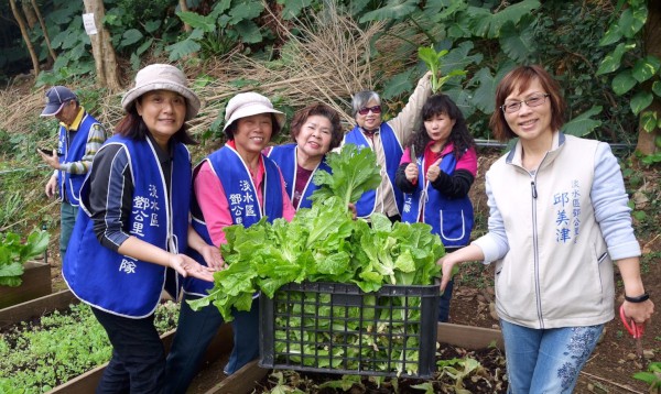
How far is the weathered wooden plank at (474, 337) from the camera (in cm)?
307.2
